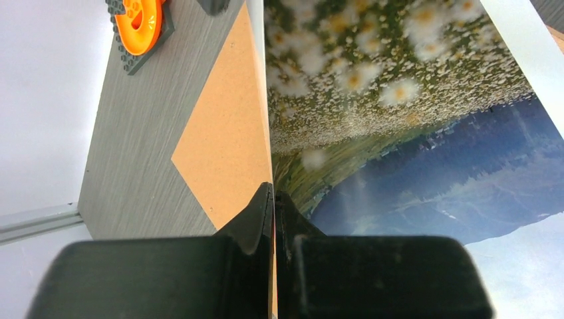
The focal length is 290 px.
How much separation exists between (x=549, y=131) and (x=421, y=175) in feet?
0.244

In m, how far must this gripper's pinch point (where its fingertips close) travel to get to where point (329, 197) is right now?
0.108

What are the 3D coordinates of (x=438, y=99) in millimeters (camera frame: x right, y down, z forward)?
(105, -41, 191)

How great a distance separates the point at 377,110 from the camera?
0.709 ft

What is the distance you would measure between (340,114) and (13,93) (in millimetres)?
541

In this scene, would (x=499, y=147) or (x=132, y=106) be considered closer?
(x=499, y=147)

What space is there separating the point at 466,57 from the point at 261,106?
0.167m

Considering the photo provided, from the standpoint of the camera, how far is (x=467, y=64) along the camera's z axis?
177mm

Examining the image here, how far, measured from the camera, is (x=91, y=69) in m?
0.510

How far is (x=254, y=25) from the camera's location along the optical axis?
0.280 metres

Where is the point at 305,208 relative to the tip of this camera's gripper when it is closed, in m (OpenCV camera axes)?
(0.024, 0.024, 0.104)

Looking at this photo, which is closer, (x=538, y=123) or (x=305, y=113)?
(x=538, y=123)

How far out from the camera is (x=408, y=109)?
204 millimetres

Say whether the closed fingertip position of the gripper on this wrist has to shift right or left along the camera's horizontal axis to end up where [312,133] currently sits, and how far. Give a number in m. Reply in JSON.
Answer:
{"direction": "right", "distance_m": 0.029}

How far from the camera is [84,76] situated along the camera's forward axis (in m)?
0.513

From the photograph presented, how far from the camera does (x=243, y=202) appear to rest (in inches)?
12.74

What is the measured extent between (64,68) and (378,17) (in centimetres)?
52.4

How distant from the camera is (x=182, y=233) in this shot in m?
0.411

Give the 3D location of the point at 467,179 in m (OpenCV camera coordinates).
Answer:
(0.125, 0.013, 0.192)

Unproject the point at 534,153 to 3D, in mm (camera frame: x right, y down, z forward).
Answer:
(149, -4, 168)

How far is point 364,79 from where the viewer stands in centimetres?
21.7

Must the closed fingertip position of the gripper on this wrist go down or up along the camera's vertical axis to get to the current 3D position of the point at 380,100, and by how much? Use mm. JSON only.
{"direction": "up", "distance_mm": 63}

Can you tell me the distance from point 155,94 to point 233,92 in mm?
163

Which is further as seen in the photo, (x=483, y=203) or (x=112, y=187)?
(x=112, y=187)

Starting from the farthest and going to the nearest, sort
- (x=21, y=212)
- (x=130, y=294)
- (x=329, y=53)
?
(x=21, y=212)
(x=329, y=53)
(x=130, y=294)

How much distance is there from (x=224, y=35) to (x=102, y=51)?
1.018 ft

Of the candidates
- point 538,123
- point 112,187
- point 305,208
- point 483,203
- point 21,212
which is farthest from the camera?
point 21,212
